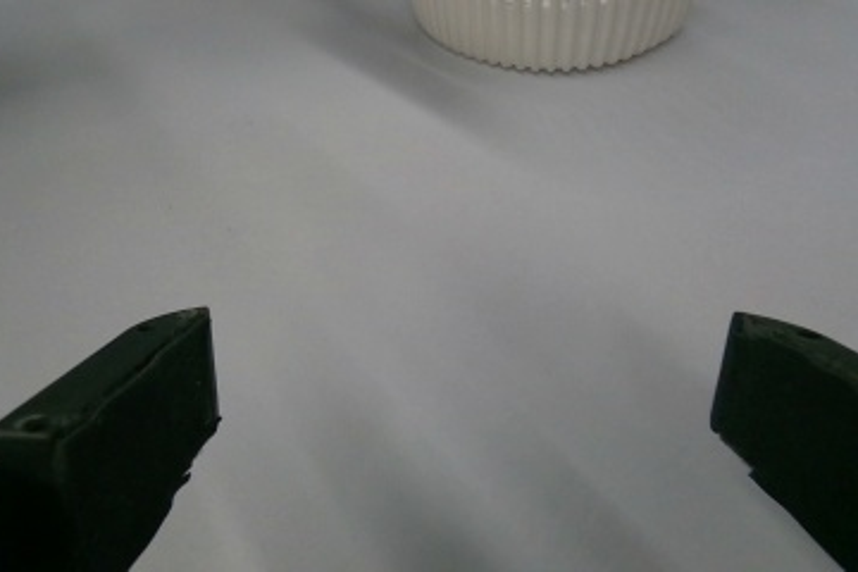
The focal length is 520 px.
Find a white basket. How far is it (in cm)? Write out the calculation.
Location: (530, 34)
Edges: (430, 35), (670, 35)
Apparent span = 670 - 430 = 240 px
True span ≈ 11.4 cm
Depth = focal length × true span / apparent span = 520 × 11.4 / 240 = 24.7 cm
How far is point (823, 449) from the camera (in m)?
0.068
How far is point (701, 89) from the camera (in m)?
0.219
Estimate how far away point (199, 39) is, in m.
0.322
